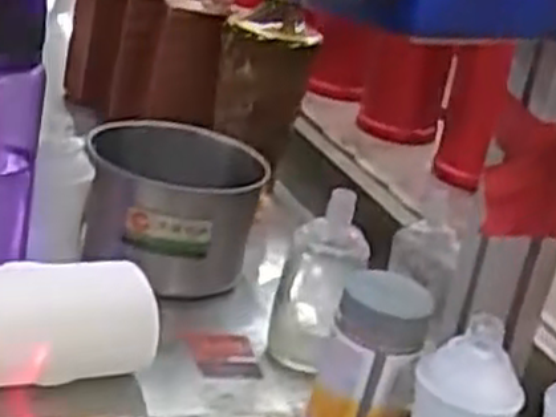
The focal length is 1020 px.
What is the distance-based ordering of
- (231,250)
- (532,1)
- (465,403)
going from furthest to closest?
(231,250)
(465,403)
(532,1)

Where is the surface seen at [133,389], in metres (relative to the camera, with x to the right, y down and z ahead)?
(-0.089, 0.111, 0.618)

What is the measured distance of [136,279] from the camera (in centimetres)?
62.1

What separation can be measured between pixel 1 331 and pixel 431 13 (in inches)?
12.01

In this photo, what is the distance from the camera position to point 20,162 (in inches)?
26.47

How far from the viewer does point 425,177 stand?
3.764 ft

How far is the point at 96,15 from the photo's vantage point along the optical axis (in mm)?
1075

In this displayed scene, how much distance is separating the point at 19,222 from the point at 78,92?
45.7 centimetres

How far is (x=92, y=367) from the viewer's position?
0.613 m

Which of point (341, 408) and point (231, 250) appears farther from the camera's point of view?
point (231, 250)

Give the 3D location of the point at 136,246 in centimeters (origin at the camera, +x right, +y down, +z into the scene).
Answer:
(-10.3, 2.8, 73.1)

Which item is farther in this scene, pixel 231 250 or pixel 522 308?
pixel 231 250

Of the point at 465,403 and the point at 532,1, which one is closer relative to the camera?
the point at 532,1

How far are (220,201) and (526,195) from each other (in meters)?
0.224

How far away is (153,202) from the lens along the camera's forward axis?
0.719 metres

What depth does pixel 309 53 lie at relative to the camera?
944 millimetres

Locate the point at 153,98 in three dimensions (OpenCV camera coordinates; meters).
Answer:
(-0.137, -0.120, 1.108)

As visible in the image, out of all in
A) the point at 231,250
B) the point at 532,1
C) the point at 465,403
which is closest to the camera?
the point at 532,1

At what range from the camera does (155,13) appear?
1053mm

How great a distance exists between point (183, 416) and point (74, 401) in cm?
6.6

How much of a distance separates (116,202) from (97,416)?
0.627ft

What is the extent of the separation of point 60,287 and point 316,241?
170 millimetres

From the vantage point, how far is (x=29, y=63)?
1.970ft
